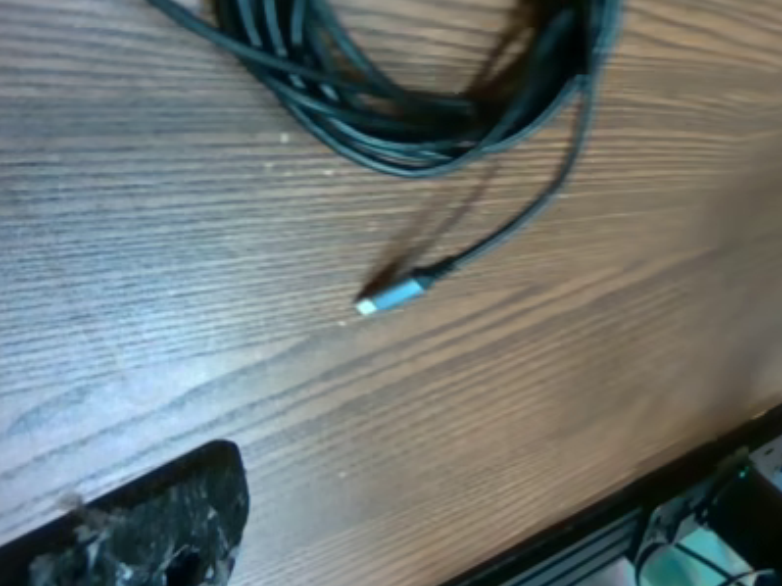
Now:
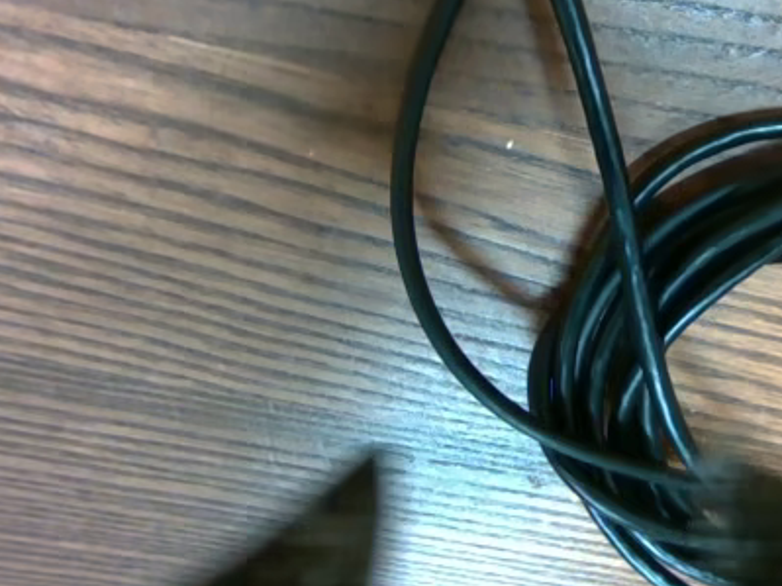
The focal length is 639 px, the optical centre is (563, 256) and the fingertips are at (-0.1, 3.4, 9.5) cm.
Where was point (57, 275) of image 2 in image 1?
out of view
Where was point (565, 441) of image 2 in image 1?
[260, 53]
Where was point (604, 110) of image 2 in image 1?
out of view
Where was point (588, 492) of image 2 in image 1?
[286, 89]
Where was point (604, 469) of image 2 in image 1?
[294, 74]
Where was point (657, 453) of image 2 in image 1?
[331, 68]
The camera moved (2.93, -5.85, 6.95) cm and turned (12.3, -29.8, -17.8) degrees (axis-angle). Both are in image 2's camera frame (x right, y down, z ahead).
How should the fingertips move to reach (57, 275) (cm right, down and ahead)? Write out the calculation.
Match in image 1: out of view, so can't triangulate
Depth by eye: about 12.6 cm
Right of the camera = (x - centre x) * depth / focal length = (57 - 563) * 12.6 / 639 = -10.0 cm
Down from the camera = (y - centre y) * depth / focal length = (275 - 256) * 12.6 / 639 = 0.4 cm
From the fingertips = (right, down, depth) - fingertips = (-10.0, 0.4, 12.6) - (-0.1, 3.4, 9.5) = (-9.9, -3.0, 3.1) cm
Between the fingers? no
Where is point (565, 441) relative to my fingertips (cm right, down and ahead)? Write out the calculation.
Match in image 1: (260, 53)
Lens distortion: small
With the camera's turn undone = (260, 53) rotated by (-12.3, 29.8, 17.8) degrees = (660, 183)
Parallax in y = 183 - 441 = -258 px
Pixels from centre = 183 - 256 = -73 px
Depth = (focal length * move down - pixels from centre * move ahead) / parallax = (639 * (-5.85) - (-73) * 6.95) / (-258) = (-3738.15 - (-507.35)) / (-258) = -3230.8 / (-258) = 12.5 cm
Right of the camera = (x - centre x) * depth / focal length = (565 - 563) * 12.5 / 639 = 0.0 cm
Down from the camera = (y - centre y) * depth / focal length = (441 - 256) * 12.5 / 639 = 3.6 cm
From the fingertips = (right, down, depth) - fingertips = (0.0, 3.6, 12.5) - (-0.1, 3.4, 9.5) = (0.1, 0.2, 3.0) cm
Between the fingers? no
